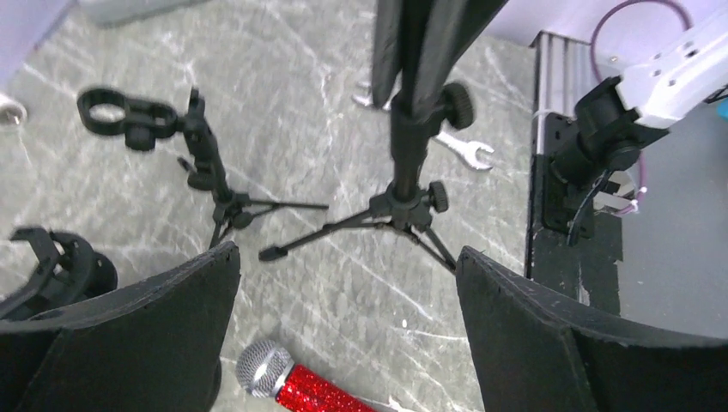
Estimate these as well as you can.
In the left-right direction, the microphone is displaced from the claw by 70 millimetres left.
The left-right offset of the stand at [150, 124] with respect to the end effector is 136 millimetres left.
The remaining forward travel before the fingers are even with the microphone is 9 millimetres.
